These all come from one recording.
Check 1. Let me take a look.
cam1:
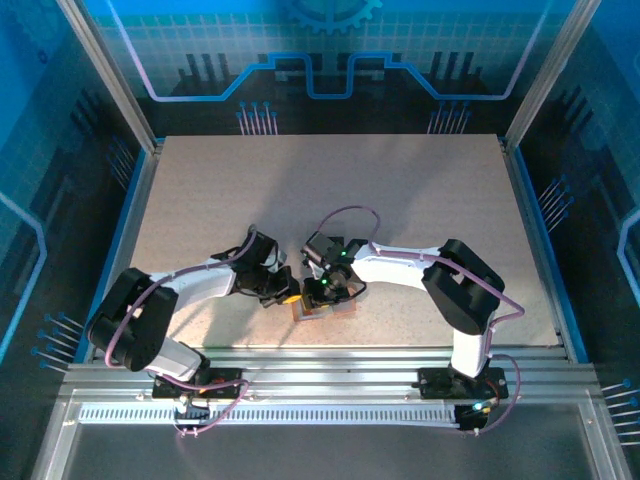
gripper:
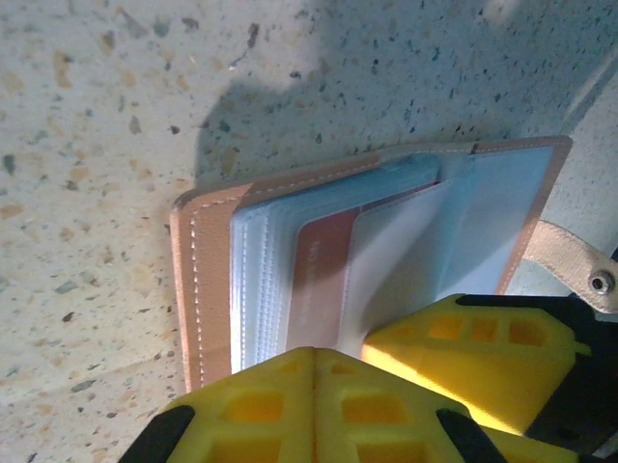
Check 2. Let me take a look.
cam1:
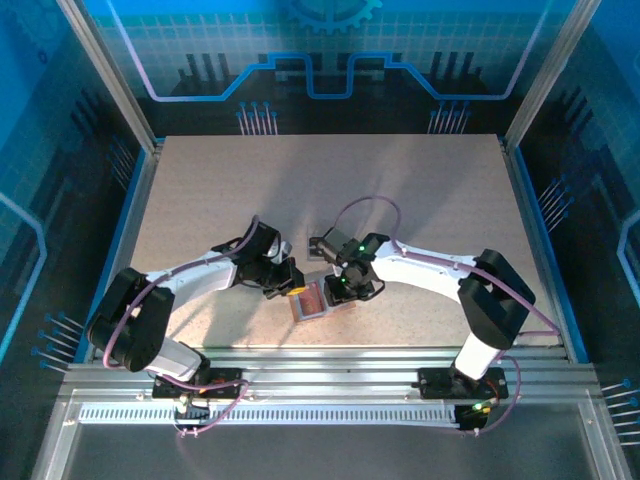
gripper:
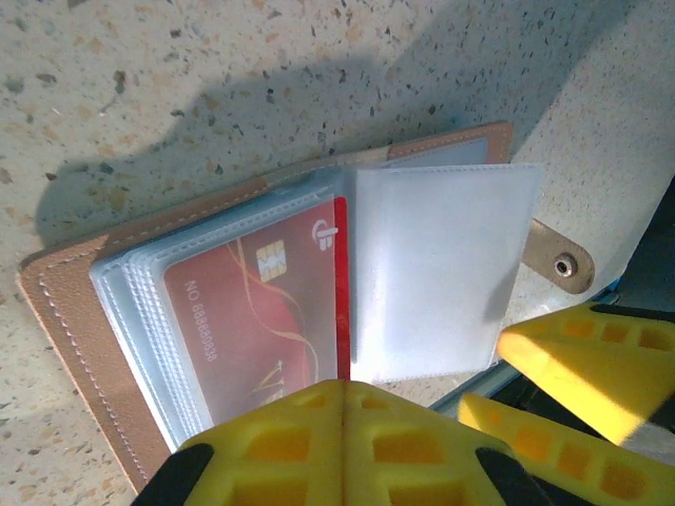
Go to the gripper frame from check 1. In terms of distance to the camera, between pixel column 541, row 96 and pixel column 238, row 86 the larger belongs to pixel column 541, row 96.
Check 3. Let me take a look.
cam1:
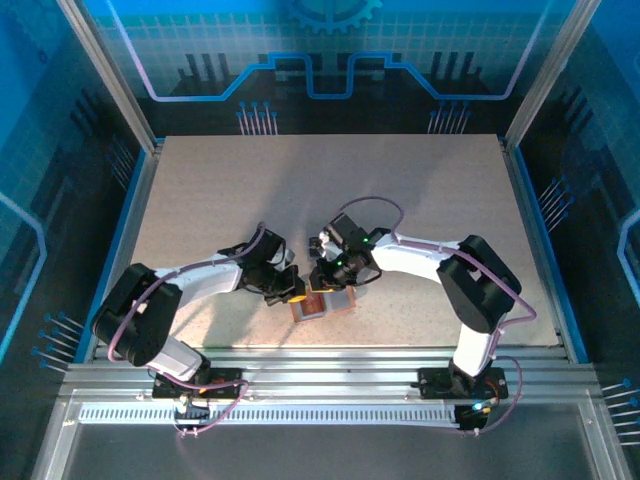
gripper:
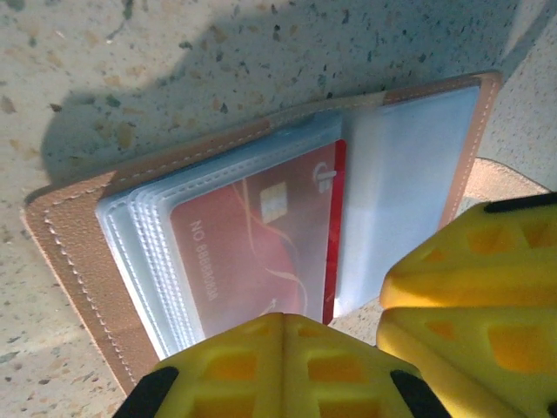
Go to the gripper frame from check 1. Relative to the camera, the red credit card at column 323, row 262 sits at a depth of 0.10 m.
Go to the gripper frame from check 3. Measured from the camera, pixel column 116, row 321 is 0.09 m away.
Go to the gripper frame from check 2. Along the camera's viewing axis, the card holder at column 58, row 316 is 0.09 m out.
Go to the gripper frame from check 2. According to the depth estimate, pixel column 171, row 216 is 0.10 m from the camera.
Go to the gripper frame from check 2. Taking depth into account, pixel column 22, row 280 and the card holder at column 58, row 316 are 0.01 m apart.
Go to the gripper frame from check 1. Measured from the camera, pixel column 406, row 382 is 0.07 m away.
